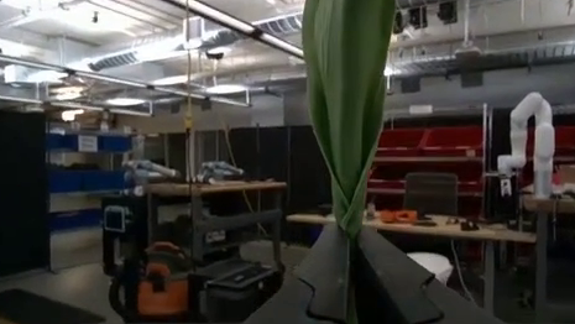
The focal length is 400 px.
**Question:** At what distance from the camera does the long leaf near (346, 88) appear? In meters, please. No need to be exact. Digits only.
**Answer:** 0.10

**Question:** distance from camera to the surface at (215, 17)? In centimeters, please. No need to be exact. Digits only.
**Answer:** 344

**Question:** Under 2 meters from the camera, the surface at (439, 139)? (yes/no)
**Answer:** no

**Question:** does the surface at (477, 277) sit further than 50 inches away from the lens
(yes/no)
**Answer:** yes

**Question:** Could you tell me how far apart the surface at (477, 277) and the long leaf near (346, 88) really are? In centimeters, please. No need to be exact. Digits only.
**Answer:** 318

